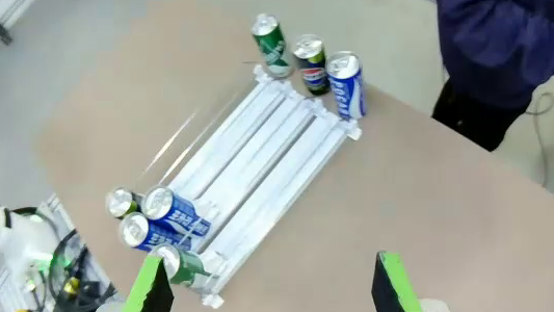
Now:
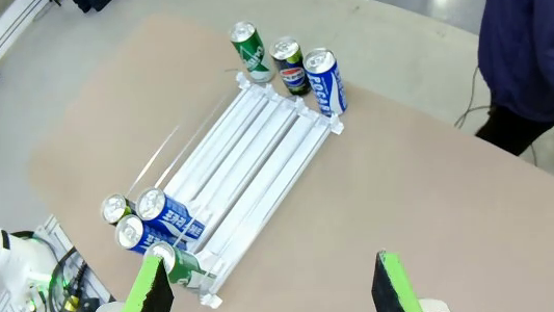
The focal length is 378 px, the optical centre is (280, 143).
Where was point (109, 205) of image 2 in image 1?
[115, 198]
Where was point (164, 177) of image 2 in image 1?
[173, 169]
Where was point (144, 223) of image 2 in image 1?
[150, 221]
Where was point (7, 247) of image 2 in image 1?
[9, 226]
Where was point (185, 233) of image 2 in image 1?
[191, 232]
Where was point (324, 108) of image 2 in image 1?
[343, 112]
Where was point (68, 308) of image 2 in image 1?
[67, 289]
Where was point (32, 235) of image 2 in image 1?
[35, 211]
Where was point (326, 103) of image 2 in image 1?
[346, 107]
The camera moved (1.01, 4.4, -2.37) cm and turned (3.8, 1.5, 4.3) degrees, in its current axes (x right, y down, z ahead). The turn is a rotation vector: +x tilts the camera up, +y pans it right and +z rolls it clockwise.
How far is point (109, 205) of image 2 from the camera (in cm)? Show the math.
Same point in image 1: (115, 198)
Lens distortion: too large to triangulate
Depth by eye ≈ 57.6 cm
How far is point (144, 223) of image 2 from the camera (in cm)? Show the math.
Same point in image 1: (150, 221)
Lens distortion: too large to triangulate
Depth by eye ≈ 52.8 cm
